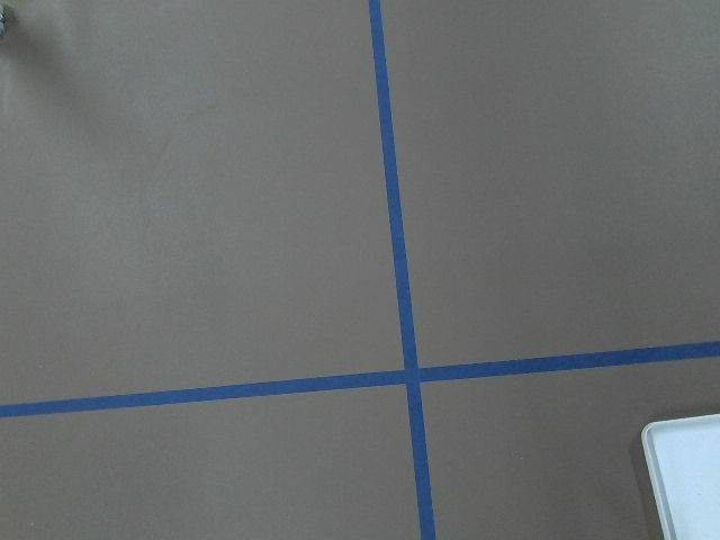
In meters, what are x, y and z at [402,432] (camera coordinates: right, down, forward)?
(0.030, 0.114, 0.375)

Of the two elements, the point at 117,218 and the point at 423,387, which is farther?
the point at 117,218

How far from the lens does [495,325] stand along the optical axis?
1.247 feet

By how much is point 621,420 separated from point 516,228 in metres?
0.150

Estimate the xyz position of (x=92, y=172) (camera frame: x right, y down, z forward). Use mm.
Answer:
(-242, -91, 472)

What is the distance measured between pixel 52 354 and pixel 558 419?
15.91 inches

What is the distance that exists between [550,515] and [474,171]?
25.1 centimetres

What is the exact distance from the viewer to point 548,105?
1.344ft

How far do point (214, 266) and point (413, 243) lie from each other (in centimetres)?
16.4

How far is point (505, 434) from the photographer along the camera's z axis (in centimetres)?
36.2

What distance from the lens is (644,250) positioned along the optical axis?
0.373m

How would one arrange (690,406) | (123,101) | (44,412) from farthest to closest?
(123,101) → (44,412) → (690,406)

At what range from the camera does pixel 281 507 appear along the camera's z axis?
1.241 feet

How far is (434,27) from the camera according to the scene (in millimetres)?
443

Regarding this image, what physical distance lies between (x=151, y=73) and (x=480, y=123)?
0.305 m

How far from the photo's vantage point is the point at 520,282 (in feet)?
1.258

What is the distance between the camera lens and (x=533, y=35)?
0.425 meters

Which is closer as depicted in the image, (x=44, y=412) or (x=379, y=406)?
(x=379, y=406)

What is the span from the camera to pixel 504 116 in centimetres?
41.4

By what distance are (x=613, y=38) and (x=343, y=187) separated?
9.58 inches

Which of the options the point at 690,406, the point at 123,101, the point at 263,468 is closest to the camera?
the point at 690,406

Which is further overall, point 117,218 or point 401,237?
point 117,218

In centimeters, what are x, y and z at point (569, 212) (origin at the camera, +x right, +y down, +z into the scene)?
(15.5, -4.5, 38.8)
